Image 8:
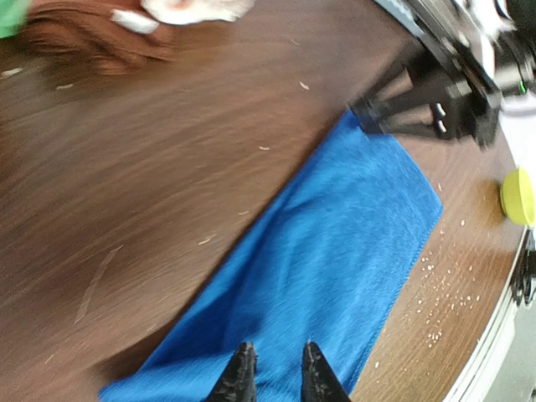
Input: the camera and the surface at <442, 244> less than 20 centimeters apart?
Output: no
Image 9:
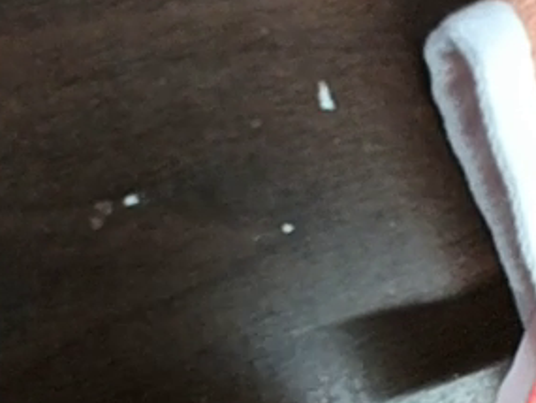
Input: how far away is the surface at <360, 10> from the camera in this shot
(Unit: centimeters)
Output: Its depth is about 10.1 centimeters.
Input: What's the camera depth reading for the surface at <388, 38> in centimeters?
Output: Maybe 10.2 centimeters.
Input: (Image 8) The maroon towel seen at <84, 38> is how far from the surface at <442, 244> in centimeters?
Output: Roughly 39.1 centimeters in a straight line.
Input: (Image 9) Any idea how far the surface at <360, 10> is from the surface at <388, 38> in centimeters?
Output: My estimate is 0.7 centimeters.
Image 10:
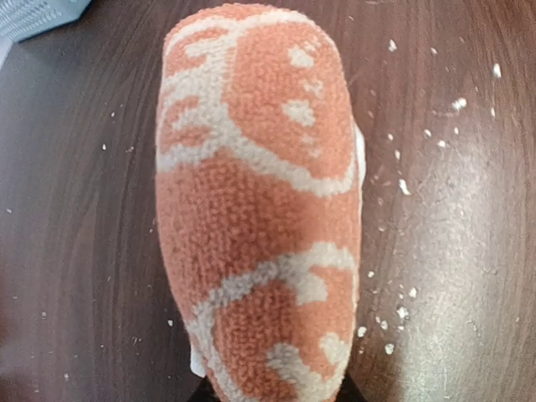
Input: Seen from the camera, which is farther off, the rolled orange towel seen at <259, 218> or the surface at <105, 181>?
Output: The surface at <105, 181> is deeper.
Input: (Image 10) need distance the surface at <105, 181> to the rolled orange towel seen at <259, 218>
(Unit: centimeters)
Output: I'd say 13.2 centimeters.
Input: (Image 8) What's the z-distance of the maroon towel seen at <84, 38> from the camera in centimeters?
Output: The maroon towel seen at <84, 38> sits about 13.1 centimeters away.
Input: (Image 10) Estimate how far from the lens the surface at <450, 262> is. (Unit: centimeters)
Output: Around 9.1 centimeters.
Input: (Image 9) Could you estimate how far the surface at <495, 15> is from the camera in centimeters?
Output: Roughly 9.1 centimeters from the viewpoint.
